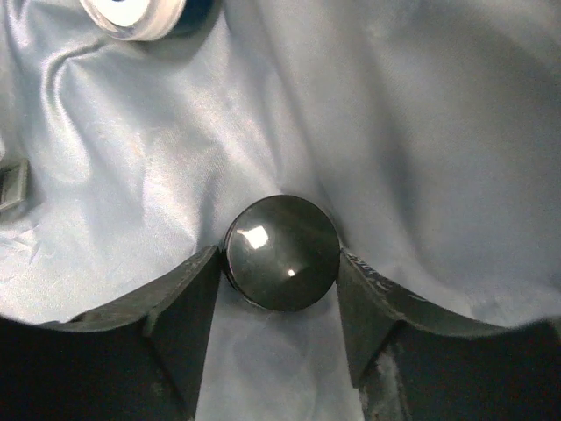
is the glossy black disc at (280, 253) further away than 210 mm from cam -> no
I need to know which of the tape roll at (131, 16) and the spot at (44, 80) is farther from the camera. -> the spot at (44, 80)
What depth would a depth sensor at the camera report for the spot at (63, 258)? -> about 191 mm
